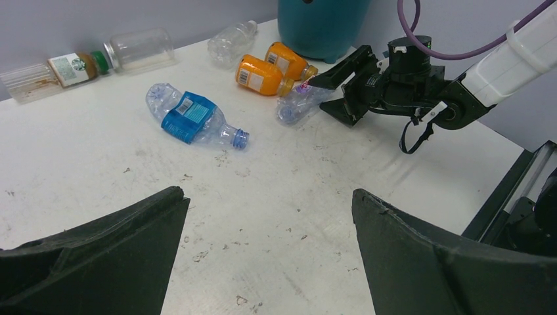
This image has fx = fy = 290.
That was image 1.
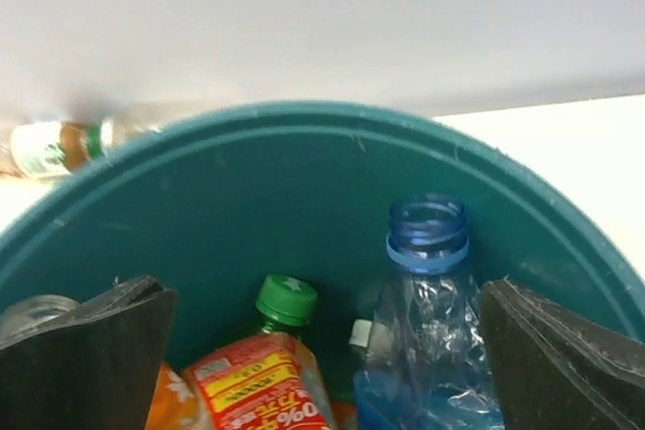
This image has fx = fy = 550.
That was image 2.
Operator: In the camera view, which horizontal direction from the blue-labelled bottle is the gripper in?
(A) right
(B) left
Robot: (B)
